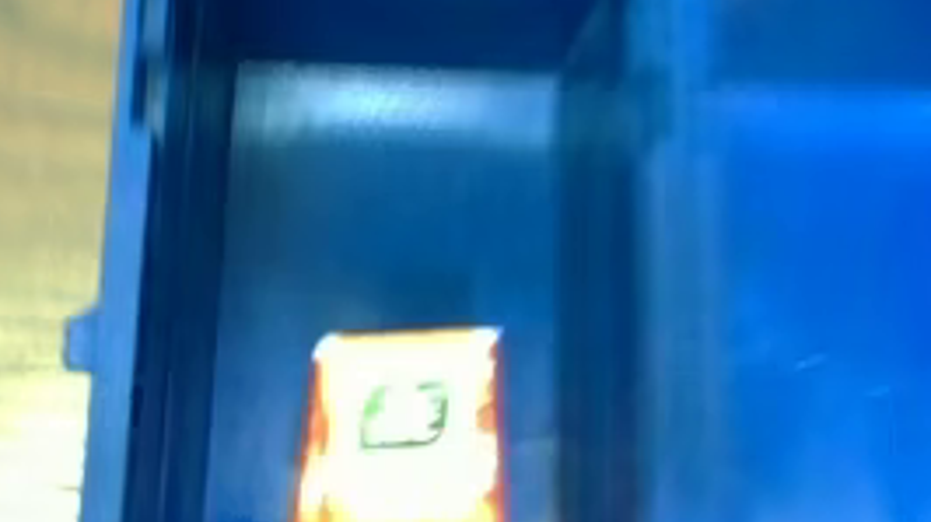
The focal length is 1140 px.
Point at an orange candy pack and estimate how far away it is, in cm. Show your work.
Position in the image: (411, 485)
Endpoints: (294, 495), (500, 487)
Apparent size = sqrt((500 - 294)^2 + (495 - 487)^2) = 206 px
Actual size ≈ 4.0 cm
Distance from the camera = focal length * actual size / apparent size = 1140 * 4.0 / 206 = 22.1 cm
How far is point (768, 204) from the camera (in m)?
0.28
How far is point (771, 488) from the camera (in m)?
0.26
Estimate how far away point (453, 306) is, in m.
0.27
